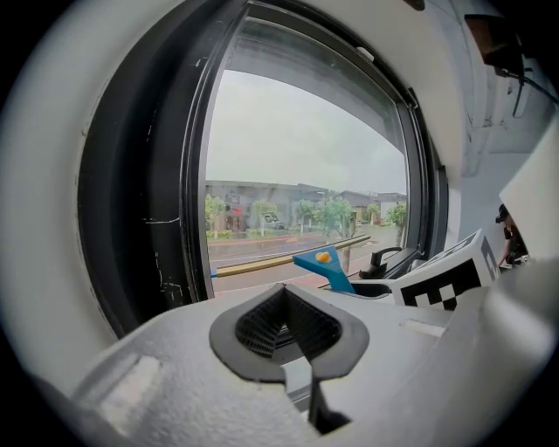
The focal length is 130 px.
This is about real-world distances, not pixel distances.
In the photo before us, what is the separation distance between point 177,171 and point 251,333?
0.418ft

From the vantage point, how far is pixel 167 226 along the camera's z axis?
0.276ft

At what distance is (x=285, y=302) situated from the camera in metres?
0.096

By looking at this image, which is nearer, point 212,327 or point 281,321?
point 212,327

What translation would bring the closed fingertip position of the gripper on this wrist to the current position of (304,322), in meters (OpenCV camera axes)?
(0.008, 0.016, -0.034)

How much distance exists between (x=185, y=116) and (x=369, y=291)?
29.8 centimetres

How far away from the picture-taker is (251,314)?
0.214 feet

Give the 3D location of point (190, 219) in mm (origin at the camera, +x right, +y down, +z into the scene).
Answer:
(-85, -1, 110)

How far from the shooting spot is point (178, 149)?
85 millimetres

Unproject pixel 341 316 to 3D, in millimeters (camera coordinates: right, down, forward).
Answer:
(32, 51, 58)

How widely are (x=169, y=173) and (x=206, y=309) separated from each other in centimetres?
10.4

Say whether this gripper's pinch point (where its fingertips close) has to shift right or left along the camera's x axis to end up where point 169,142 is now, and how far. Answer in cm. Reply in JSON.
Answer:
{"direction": "left", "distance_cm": 10.0}

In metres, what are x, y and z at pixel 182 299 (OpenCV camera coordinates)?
(-0.086, 0.068, 0.089)

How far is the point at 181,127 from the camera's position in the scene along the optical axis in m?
0.082

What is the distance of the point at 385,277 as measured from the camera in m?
0.278

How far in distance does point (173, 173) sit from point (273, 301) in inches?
5.00

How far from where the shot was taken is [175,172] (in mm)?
87

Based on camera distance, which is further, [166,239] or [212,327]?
[166,239]

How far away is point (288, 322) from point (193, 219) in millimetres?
128

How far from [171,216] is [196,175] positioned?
49mm

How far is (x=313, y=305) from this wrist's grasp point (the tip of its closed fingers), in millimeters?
40

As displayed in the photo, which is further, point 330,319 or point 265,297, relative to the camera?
point 265,297

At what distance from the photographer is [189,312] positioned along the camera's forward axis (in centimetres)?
5.8

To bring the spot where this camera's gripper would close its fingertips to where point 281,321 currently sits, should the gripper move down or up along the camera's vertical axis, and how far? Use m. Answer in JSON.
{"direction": "down", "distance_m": 0.032}

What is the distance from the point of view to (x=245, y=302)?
0.076 meters
